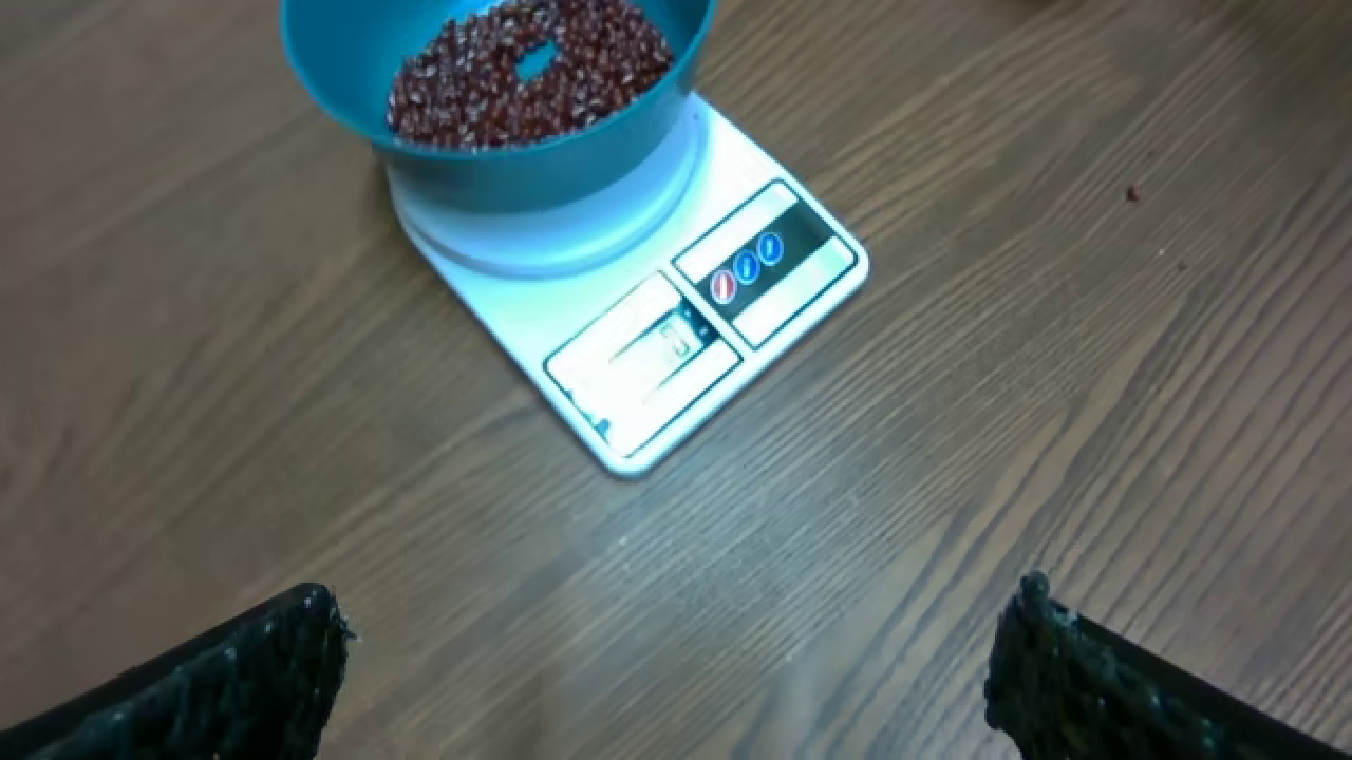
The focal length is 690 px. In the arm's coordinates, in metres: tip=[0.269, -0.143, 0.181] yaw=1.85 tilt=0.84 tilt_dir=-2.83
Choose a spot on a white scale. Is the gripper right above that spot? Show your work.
White scale: pixel (645, 292)
Going straight down, the gripper lands at: (692, 645)
Error right in the image ~ -0.021 m
Error up in the image ~ 0.144 m
Image right, in the arm's axes = (cos(yaw), sin(yaw)) = (cos(1.85), sin(1.85)) = (-0.276, 0.961)
Image up, in the arm's axes = (-sin(yaw), cos(yaw)) = (-0.961, -0.276)
Move = error right * image right + error up * image up = -0.021 * (-0.276, 0.961) + 0.144 * (-0.961, -0.276) = (-0.133, -0.060) m
Target = tip + move = (0.269, -0.143) + (-0.133, -0.060) = (0.136, -0.203) m
Distance to move = sqrt((-0.133)**2 + (-0.060)**2) = 0.146 m
Lined up (within 0.02 m)? 0.146 >= 0.02, so no
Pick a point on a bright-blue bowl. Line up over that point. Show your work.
Bright-blue bowl: pixel (349, 39)
Going straight down, the gripper lands at: (692, 645)
Error right in the image ~ -0.145 m
Error up in the image ~ 0.237 m
Image right, in the arm's axes = (cos(yaw), sin(yaw)) = (cos(1.85), sin(1.85)) = (-0.276, 0.961)
Image up, in the arm's axes = (-sin(yaw), cos(yaw)) = (-0.961, -0.276)
Move = error right * image right + error up * image up = -0.145 * (-0.276, 0.961) + 0.237 * (-0.961, -0.276) = (-0.188, -0.205) m
Target = tip + move = (0.269, -0.143) + (-0.188, -0.205) = (0.081, -0.348) m
Distance to move = sqrt((-0.188)**2 + (-0.205)**2) = 0.278 m
Lined up before moving (within 0.02 m)? 0.278 >= 0.02, so no
